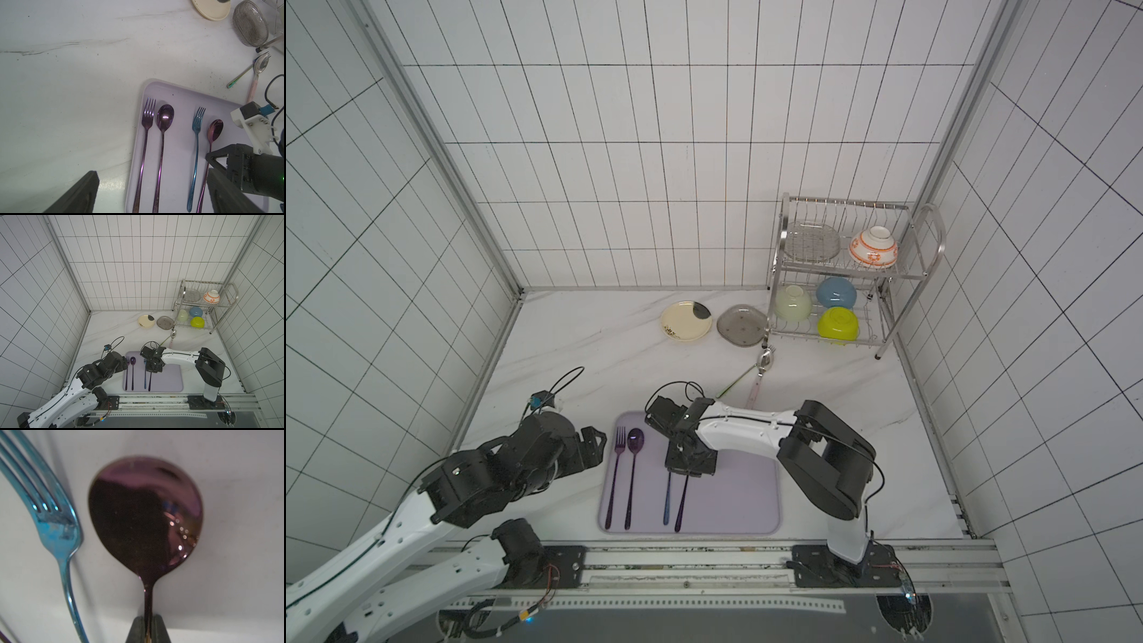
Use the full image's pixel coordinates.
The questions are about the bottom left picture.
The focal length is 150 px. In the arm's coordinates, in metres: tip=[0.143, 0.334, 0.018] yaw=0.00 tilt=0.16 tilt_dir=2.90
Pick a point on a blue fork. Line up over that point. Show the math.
Blue fork: at (58, 531)
Going straight down, the gripper lands at: (151, 624)
Error right in the picture: about -0.045 m
Error up in the picture: about 0.056 m
Picture right, in the arm's axes = (cos(yaw), sin(yaw)) = (cos(0.00), sin(0.00)) = (1.000, 0.000)
Picture up, in the arm's axes = (-sin(yaw), cos(yaw)) = (0.000, 1.000)
Move = error right * picture right + error up * picture up = -0.045 * (1.000, 0.000) + 0.056 * (0.000, 1.000) = (-0.045, 0.056) m
Goal = tip + move = (0.143, 0.334) + (-0.045, 0.056) = (0.098, 0.390) m
Length of the move = sqrt((-0.045)^2 + 0.056^2) = 0.072 m
Already lined up (within 0.02 m)? 0.072 >= 0.02, so no
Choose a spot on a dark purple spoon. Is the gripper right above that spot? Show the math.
Dark purple spoon: at (143, 513)
Going straight down, the gripper lands at: (151, 624)
Error right in the picture: about -0.002 m
Error up in the picture: about 0.068 m
Picture right, in the arm's axes = (cos(yaw), sin(yaw)) = (cos(0.00), sin(0.00)) = (1.000, 0.000)
Picture up, in the arm's axes = (-sin(yaw), cos(yaw)) = (0.000, 1.000)
Move = error right * picture right + error up * picture up = -0.002 * (1.000, 0.000) + 0.068 * (0.000, 1.000) = (-0.002, 0.068) m
Goal = tip + move = (0.143, 0.334) + (-0.002, 0.068) = (0.141, 0.402) m
Length of the move = sqrt((-0.002)^2 + 0.068^2) = 0.068 m
Lined up (within 0.02 m)? 0.068 >= 0.02, so no
